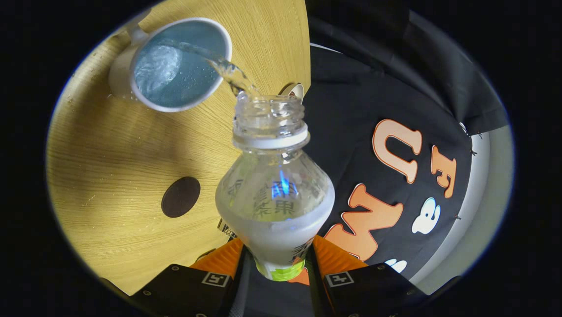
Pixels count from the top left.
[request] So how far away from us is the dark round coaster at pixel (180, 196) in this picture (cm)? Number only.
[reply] 25.5
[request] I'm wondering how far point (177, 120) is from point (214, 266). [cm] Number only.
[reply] 19.3
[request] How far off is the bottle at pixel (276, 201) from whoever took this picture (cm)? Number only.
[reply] 6.8
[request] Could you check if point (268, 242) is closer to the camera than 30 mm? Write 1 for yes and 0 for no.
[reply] 0
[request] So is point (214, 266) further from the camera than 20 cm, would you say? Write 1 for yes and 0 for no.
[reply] 0
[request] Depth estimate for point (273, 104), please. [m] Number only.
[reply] 0.062
